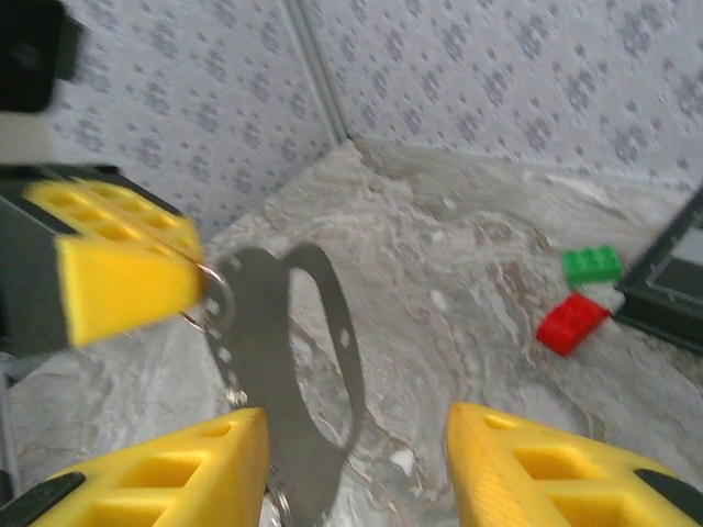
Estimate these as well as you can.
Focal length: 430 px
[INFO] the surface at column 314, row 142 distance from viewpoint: 0.893 m
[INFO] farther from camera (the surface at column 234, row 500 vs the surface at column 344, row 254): The surface at column 344, row 254
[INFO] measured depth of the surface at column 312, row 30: 0.783 m
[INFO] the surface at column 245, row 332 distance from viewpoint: 0.153 m
